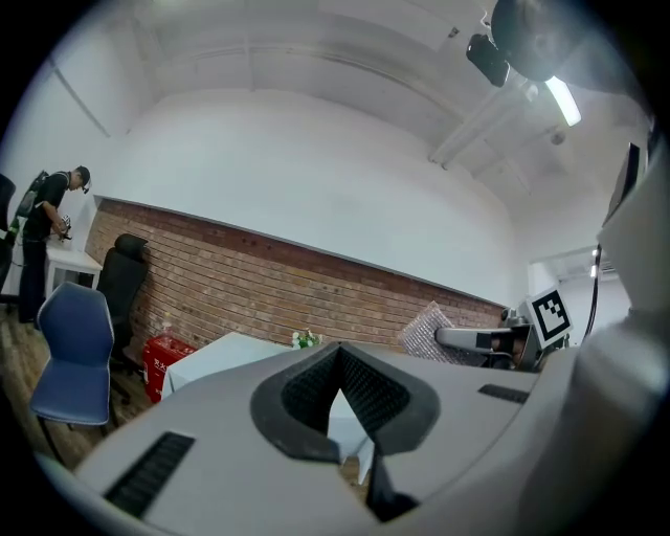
From this vantage point, how far off is the table at (x=225, y=357)?
56.7 centimeters

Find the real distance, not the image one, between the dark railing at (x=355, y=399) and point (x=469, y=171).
no dark railing in this image

